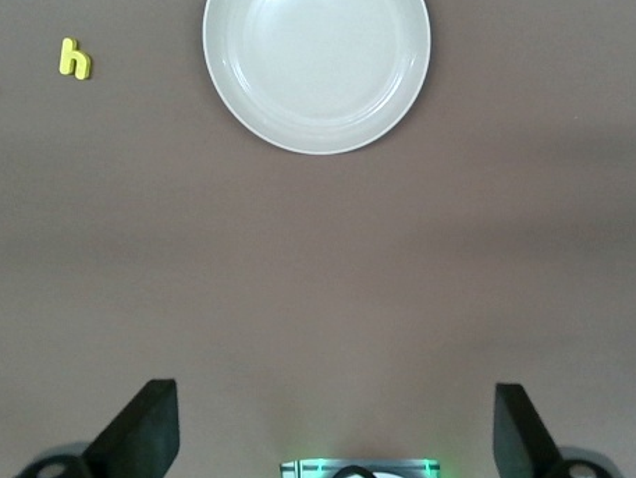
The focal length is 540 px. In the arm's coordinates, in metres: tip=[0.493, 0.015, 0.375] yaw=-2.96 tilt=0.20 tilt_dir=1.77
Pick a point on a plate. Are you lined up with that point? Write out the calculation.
Plate: pixel (319, 32)
Spot straight below the gripper: (359, 144)
Error right in the picture ≈ -0.035 m
Error up in the picture ≈ 0.099 m
Picture right, in the arm's axes = (cos(yaw), sin(yaw)) = (cos(-2.96), sin(-2.96)) = (-0.984, -0.181)
Picture up, in the arm's axes = (-sin(yaw), cos(yaw)) = (0.181, -0.984)
Move = error right × picture right + error up × picture up = -0.035 × (-0.984, -0.181) + 0.099 × (0.181, -0.984) = (0.052, -0.091) m
Target = tip + move = (0.493, 0.015) + (0.052, -0.091) = (0.545, -0.076) m
Length of the move = √(0.052² + (-0.091)²) = 0.105 m
Lined up (within 0.02 m)? 0.105 ≥ 0.02, so no
